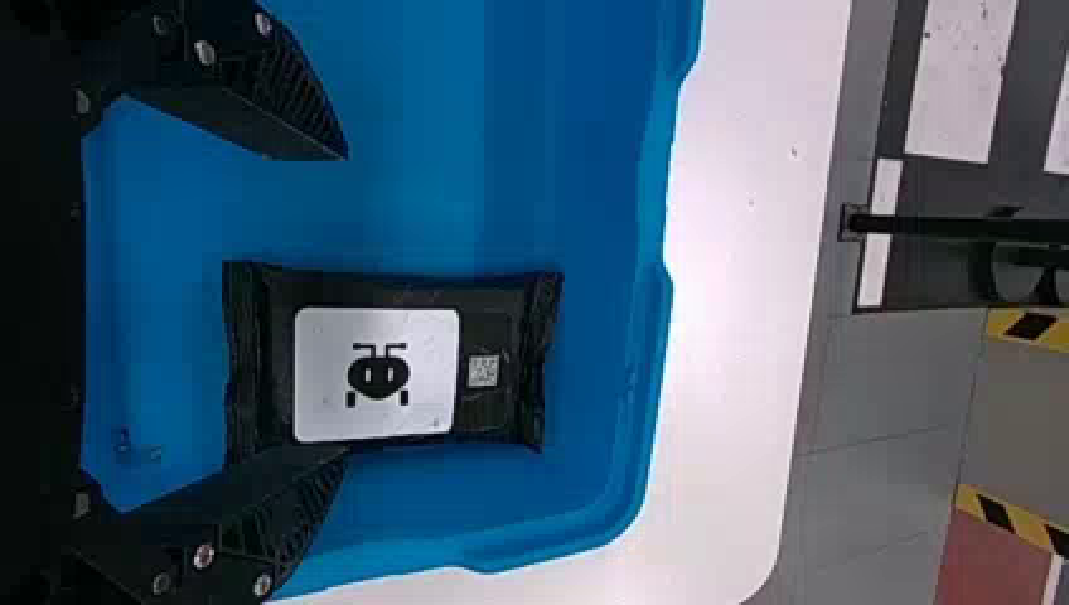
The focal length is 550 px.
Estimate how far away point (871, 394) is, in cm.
161.3
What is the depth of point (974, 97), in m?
1.59
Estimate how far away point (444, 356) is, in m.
0.24
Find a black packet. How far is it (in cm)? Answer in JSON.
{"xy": [502, 308], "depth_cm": 25.3}
